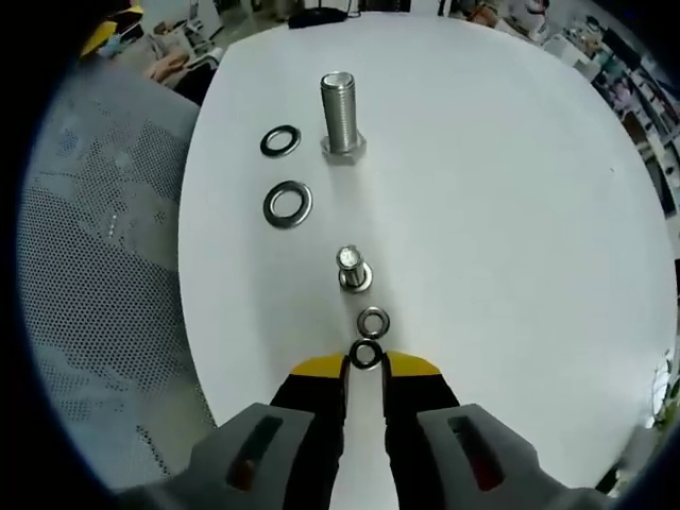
Operator: Where in the image can you see a large washer? Not visible? Then just say "not visible".
Robot: (288, 204)
Operator: Using depth, how far is point (367, 115) from point (312, 244)?
Robot: 12.7 centimetres.
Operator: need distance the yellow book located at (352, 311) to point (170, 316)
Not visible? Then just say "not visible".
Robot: not visible
Operator: From the camera, how far is the large threaded stud? Not visible? Then just say "not visible".
Robot: 11.4 centimetres.
Operator: the depth at point (526, 196)?
Robot: 15.4 centimetres.
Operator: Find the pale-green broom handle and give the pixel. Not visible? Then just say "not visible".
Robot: not visible
Operator: Please tell me the depth of the small dark washer located at (367, 355) as seen from the camera. Not visible? Then just say "not visible".
Robot: 13.0 centimetres.
Operator: white worktop visible? (yes/no)
Robot: Yes.
